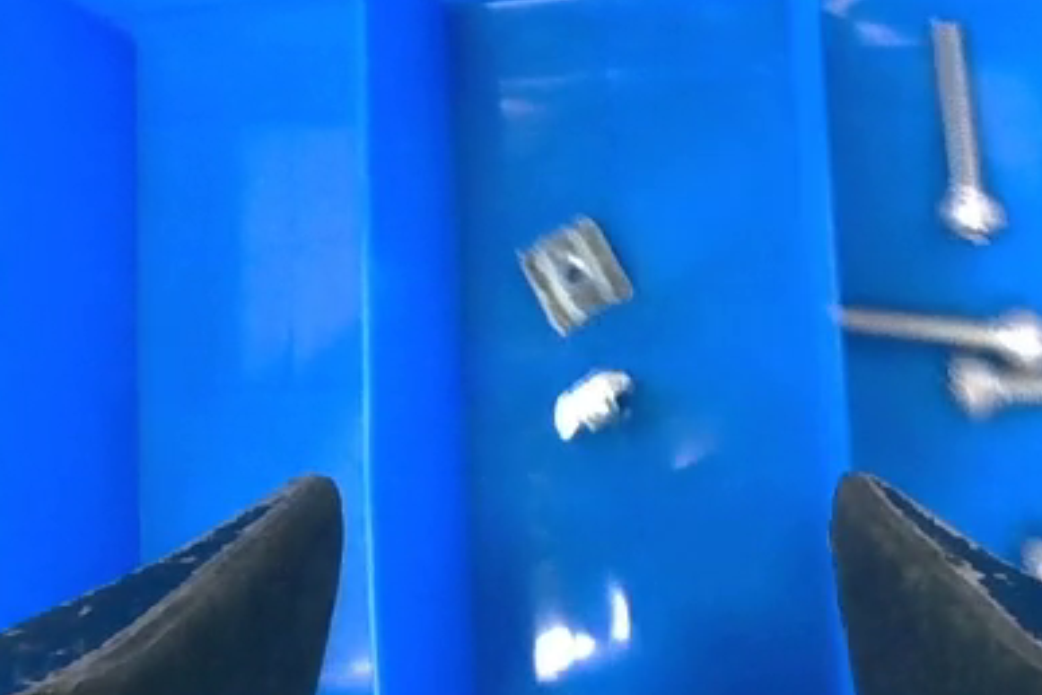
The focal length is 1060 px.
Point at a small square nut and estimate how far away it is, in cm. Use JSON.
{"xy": [572, 268], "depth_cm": 23.9}
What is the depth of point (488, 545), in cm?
24.3
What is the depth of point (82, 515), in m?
0.233
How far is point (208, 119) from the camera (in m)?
0.259
